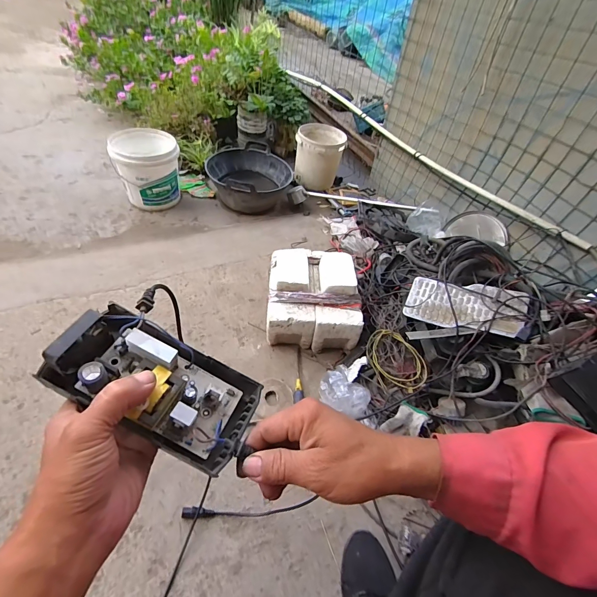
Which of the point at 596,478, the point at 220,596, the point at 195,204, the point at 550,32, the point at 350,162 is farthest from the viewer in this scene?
the point at 350,162

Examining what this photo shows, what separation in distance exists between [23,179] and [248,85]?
42.33 inches

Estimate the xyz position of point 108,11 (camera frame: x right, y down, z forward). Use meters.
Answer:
(-1.069, -1.616, 1.819)

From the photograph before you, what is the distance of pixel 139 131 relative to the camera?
127.1cm

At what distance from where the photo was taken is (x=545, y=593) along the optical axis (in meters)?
0.262

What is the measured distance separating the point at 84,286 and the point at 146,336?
0.871 m

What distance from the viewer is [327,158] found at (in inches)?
58.00

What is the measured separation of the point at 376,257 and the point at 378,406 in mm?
535

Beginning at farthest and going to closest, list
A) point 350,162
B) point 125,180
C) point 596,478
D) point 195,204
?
point 350,162 > point 195,204 > point 125,180 > point 596,478

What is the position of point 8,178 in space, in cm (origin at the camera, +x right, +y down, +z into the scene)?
(-118.8, -49.1, 132.4)

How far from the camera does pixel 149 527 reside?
59.5cm

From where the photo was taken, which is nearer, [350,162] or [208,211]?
[208,211]

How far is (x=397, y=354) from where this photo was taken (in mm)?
839

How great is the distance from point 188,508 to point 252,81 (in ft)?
5.611

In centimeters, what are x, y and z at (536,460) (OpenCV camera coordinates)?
(18.0, 12.3, 24.4)

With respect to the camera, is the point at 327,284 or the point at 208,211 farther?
the point at 208,211

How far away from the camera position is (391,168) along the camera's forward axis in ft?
4.443

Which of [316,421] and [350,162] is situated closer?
[316,421]

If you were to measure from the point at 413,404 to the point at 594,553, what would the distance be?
0.584m

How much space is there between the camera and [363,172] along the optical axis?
1.561 m

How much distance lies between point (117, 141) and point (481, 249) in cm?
130.5

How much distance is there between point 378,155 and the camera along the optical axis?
4.620 feet

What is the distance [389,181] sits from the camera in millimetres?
1394
